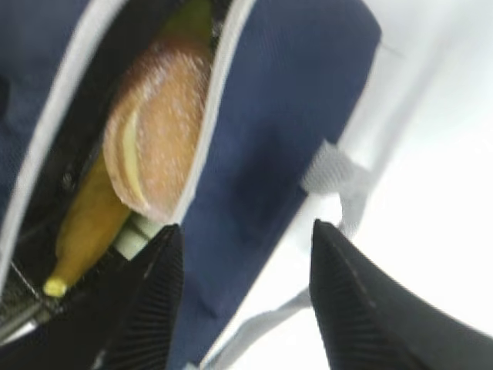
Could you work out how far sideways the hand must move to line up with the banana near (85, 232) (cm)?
10 cm left
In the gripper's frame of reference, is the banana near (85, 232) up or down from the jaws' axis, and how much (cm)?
6 cm down
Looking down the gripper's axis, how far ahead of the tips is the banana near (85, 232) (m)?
0.11 m
